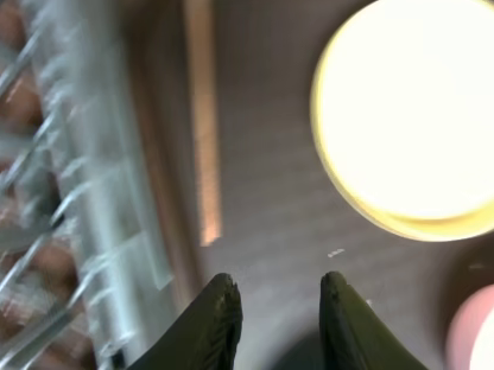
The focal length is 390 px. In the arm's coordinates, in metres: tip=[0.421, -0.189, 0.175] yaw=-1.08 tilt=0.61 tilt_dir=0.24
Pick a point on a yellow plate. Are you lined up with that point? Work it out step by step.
Yellow plate: pixel (417, 93)
Spot straight below the gripper: (227, 237)
Offset right in the picture: about 0.143 m
Offset up in the picture: about 0.110 m
Picture right, in the arm's axes = (cos(yaw), sin(yaw)) = (cos(-1.08), sin(-1.08)) = (0.471, -0.882)
Picture up, in the arm's axes = (-sin(yaw), cos(yaw)) = (0.882, 0.471)
Move = offset right * picture right + offset up * picture up = 0.143 * (0.471, -0.882) + 0.110 * (0.882, 0.471) = (0.164, -0.074) m
Target = tip + move = (0.421, -0.189) + (0.164, -0.074) = (0.585, -0.263) m
Length of the move = sqrt(0.164^2 + (-0.074)^2) = 0.180 m
Lined up (within 0.02 m)? 0.180 >= 0.02, so no
